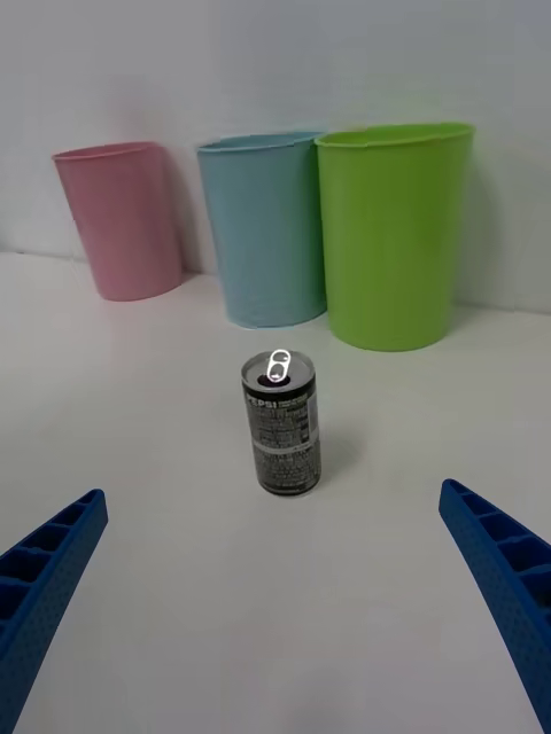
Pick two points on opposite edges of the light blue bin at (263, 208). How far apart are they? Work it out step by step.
True size ≈ 26.7 cm
Edge pixels: (257, 135), (271, 326)
Size in the image = √((271 - 257)² + (326 - 135)²) = 192 px
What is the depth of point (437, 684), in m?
0.230
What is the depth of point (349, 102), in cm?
55.8
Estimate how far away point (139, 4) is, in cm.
62.8
